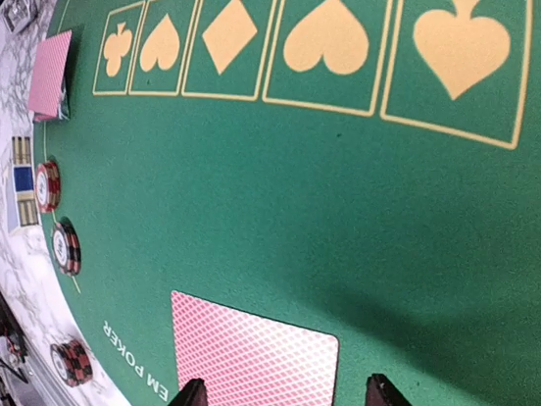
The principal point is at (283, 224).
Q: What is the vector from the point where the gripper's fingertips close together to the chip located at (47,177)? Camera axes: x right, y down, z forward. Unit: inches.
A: [-7.2, -3.5, 4.7]
